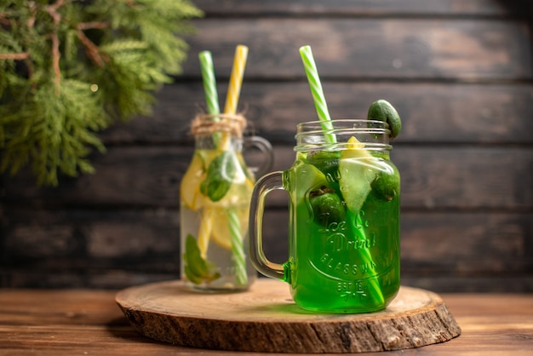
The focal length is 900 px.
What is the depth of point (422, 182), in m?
0.910
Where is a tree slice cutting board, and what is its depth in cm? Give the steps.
Position in the image: (282, 319)
Endpoints: (123, 312), (458, 327)
Size in the image = sqrt((458 - 123)^2 + (327 - 312)^2) = 335 px
Actual size: about 22.4 cm
Distance = focal length * actual size / size in the image = 900 * 22.4 / 335 = 60.2 cm
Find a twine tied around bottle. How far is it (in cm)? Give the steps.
Position in the image: (218, 124)
Endpoints: (191, 124), (246, 123)
Size in the image = sqrt((246 - 191)^2 + (124 - 123)^2) = 55 px
Actual size: about 4.5 cm
Distance = focal length * actual size / size in the image = 900 * 4.5 / 55 = 73.6 cm
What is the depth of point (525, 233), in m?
0.914
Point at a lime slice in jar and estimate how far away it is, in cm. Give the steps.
Position in the image: (356, 174)
Endpoints: (355, 213), (357, 139)
Size in the image = sqrt((357 - 355)^2 + (213 - 139)^2) = 74 px
Actual size: about 5.0 cm
Distance = focal length * actual size / size in the image = 900 * 5.0 / 74 = 60.8 cm
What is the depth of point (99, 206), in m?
0.909
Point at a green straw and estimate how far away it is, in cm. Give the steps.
Position in the image: (215, 110)
Endpoints: (205, 52), (243, 284)
Size in the image = sqrt((243 - 205)^2 + (284 - 52)^2) = 235 px
Actual size: about 19.3 cm
Distance = focal length * actual size / size in the image = 900 * 19.3 / 235 = 73.9 cm
